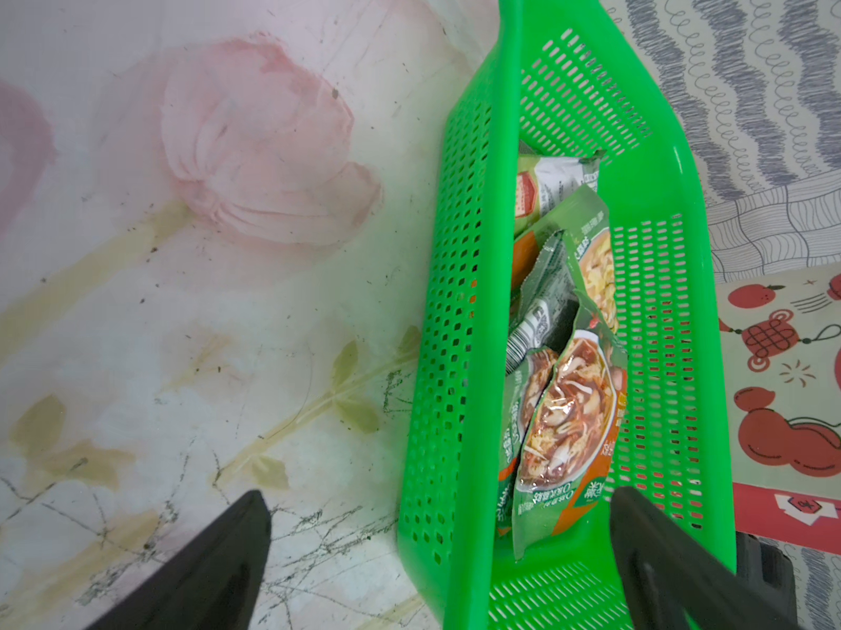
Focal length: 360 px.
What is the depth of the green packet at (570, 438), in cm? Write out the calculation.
Real size ~ 14.4 cm
Edge pixels: (543, 539), (603, 320)
Size in the image = sqrt((603 - 543)**2 + (539 - 320)**2) = 227 px
Distance = focal length * real size / size in the image = 360 * 14.4 / 227 = 22.8 cm
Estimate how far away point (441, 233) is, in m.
0.22
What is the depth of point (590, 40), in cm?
23.9
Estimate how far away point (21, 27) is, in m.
0.13
